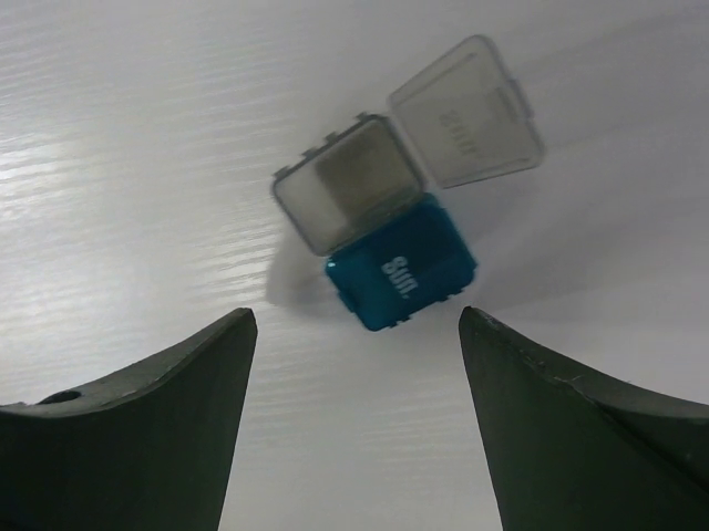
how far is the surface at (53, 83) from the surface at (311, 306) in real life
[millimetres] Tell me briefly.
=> Between the surface at (311, 306) and the surface at (53, 83), the distance is 113 millimetres.
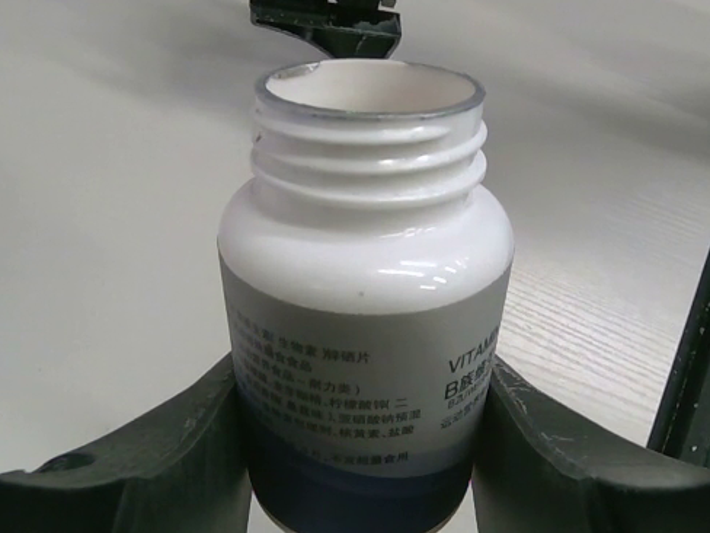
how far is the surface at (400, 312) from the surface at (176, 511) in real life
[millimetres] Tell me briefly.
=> Between the surface at (176, 511) and the surface at (400, 312), the distance is 44 millimetres.
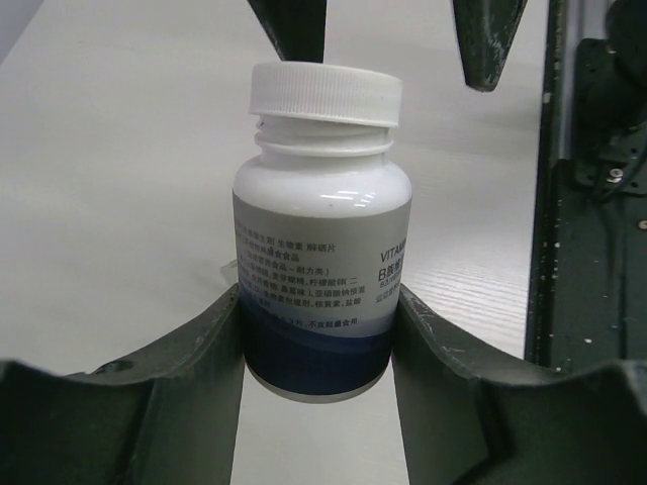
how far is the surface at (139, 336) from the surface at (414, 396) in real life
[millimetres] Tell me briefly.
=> Between the surface at (414, 396) and the surface at (139, 336), the distance is 349 millimetres.
